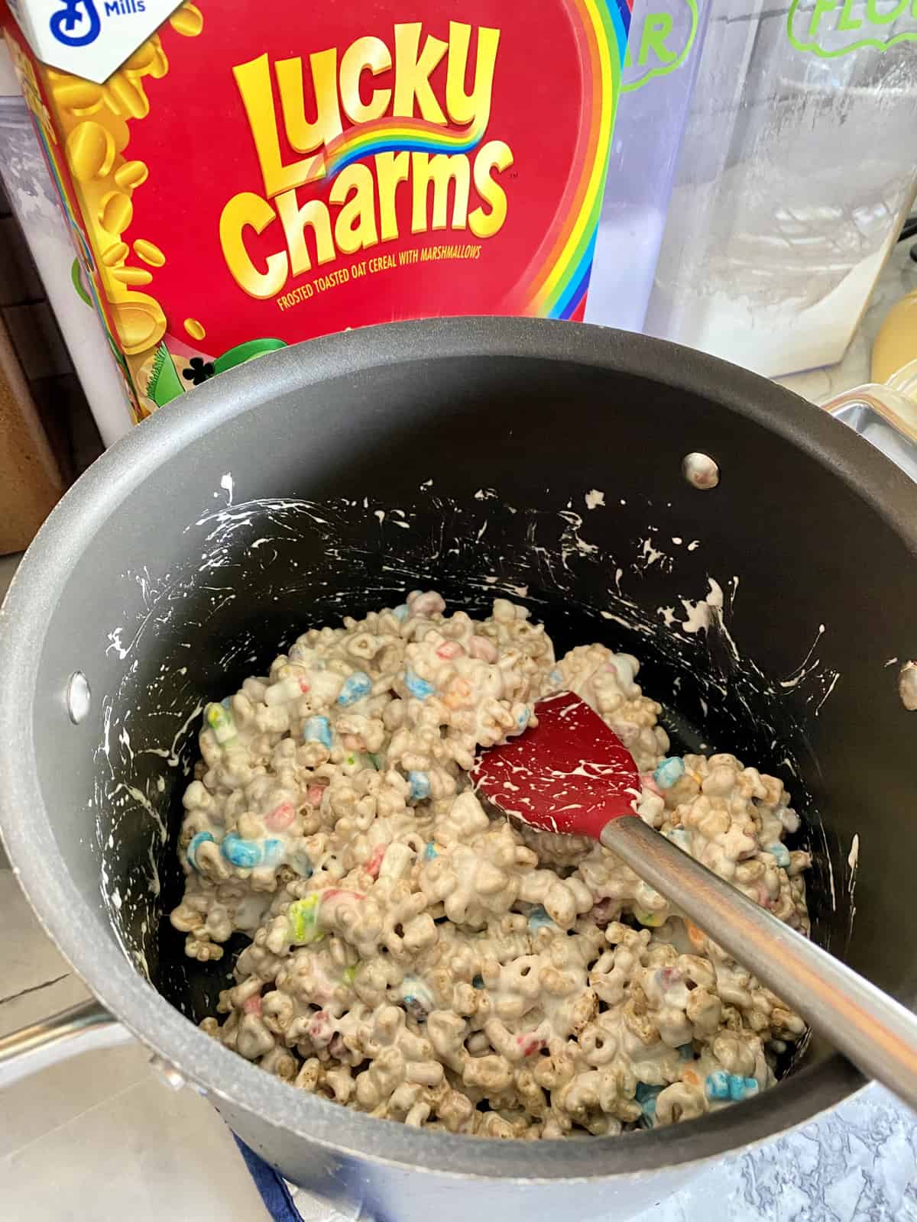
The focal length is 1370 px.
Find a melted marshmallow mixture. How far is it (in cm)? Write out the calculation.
Pixel: (470, 890)
Edges: (201, 748), (778, 1051)
Apparent span = √((778 − 201)² + (1051 − 748)²) = 652 px
True span ≈ 19.0 cm
Depth = focal length × true span ÷ apparent span = 1370 × 19.0 ÷ 652 = 39.9 cm
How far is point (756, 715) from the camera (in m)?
0.436
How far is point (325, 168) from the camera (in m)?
0.387
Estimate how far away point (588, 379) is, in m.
0.389
